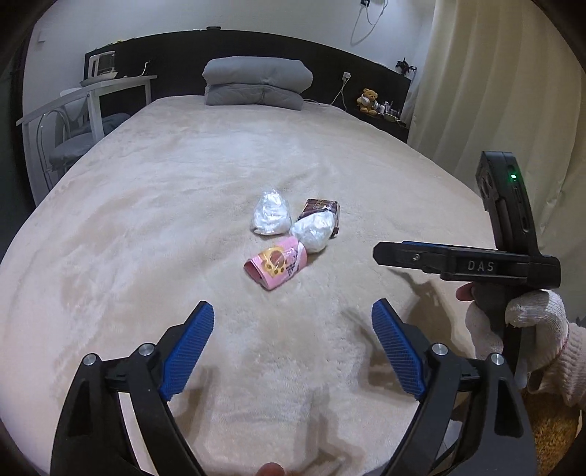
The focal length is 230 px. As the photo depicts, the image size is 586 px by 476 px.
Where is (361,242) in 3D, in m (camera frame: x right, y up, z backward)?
(0.097, 0.004, -0.316)

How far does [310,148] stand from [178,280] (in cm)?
52.0

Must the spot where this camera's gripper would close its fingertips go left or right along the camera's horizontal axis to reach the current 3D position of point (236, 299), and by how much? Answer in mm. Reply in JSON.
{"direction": "left", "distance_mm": 54}

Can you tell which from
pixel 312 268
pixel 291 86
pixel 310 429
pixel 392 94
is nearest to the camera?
pixel 310 429

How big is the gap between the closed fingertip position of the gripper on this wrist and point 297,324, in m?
0.083

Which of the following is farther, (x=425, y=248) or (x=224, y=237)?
(x=224, y=237)

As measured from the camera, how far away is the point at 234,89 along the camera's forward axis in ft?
3.556

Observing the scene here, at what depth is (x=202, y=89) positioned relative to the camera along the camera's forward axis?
1342 mm

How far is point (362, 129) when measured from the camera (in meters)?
1.046

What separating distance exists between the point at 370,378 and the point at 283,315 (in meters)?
0.105

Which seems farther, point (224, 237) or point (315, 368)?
point (224, 237)

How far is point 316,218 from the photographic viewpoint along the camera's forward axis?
264 millimetres

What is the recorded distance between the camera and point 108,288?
163mm

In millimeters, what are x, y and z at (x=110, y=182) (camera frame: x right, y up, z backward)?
(-349, 118, -313)

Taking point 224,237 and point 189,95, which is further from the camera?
point 189,95

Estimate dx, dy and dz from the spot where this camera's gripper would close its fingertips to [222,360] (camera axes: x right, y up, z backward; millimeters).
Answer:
(-57, -58, -28)

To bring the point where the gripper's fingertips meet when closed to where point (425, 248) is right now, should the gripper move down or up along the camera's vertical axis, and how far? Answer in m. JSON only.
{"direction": "up", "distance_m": 0.032}

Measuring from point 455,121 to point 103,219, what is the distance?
2.123 m

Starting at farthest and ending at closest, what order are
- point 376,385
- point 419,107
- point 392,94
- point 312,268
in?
point 392,94 > point 419,107 > point 312,268 > point 376,385

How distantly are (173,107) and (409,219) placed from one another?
4.093ft

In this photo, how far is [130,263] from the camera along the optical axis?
0.197 meters

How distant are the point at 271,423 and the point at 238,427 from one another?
2.7 centimetres

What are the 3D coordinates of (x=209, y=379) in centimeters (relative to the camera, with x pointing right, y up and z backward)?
(-6.6, -10.4, -14.4)

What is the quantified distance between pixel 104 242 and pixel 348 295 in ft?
1.005

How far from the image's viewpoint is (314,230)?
25.4 cm

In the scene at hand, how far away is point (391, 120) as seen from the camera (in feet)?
5.746

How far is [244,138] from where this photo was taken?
1.926 ft
